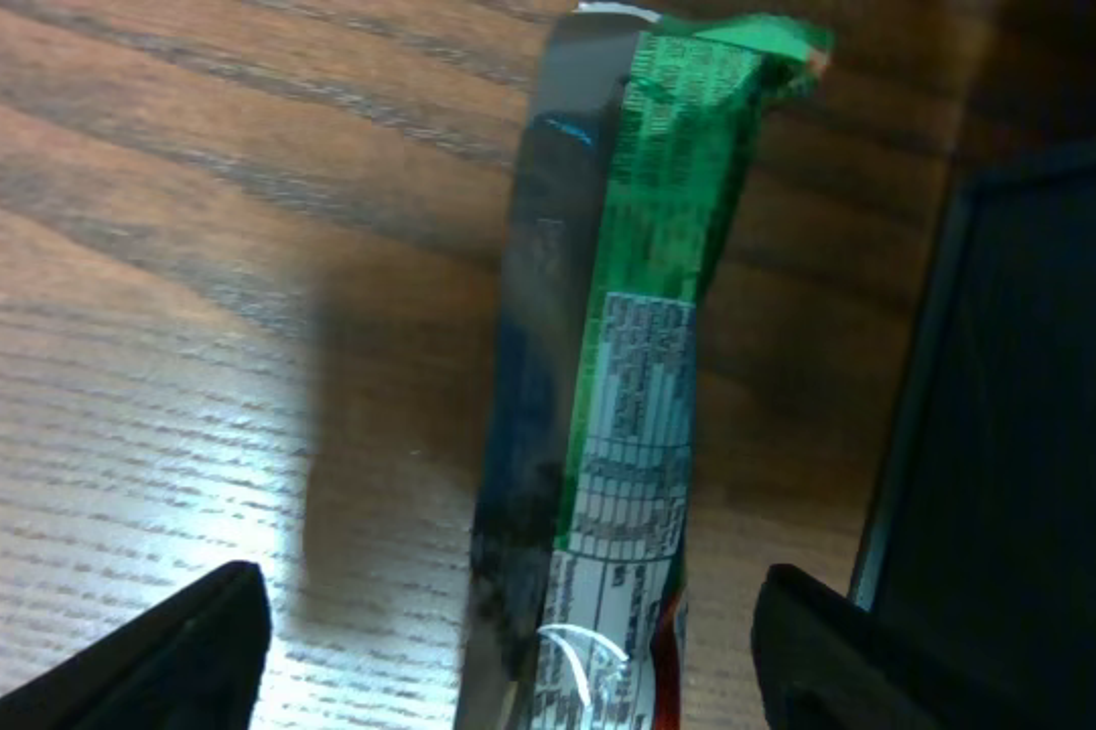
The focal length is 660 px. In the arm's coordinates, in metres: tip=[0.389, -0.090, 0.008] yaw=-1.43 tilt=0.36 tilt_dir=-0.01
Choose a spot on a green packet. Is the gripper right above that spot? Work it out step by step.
Green packet: at (656, 84)
Spot straight below the gripper: (499, 598)
Gap right in the image ≈ 0.018 m
Gap up in the image ≈ 0.069 m
Image right, in the arm's axes = (cos(yaw), sin(yaw)) = (cos(-1.43), sin(-1.43)) = (0.140, -0.990)
Image up, in the arm's axes = (-sin(yaw), cos(yaw)) = (0.990, 0.140)
Move = gap right × image right + gap up × image up = 0.018 × (0.140, -0.990) + 0.069 × (0.990, 0.140) = (0.071, -0.008) m
Target = tip + move = (0.389, -0.090) + (0.071, -0.008) = (0.460, -0.098) m
Distance to move = √(0.071² + (-0.008)²) = 0.071 m
Lined up (within 0.02 m)? 0.071 ≥ 0.02, so no
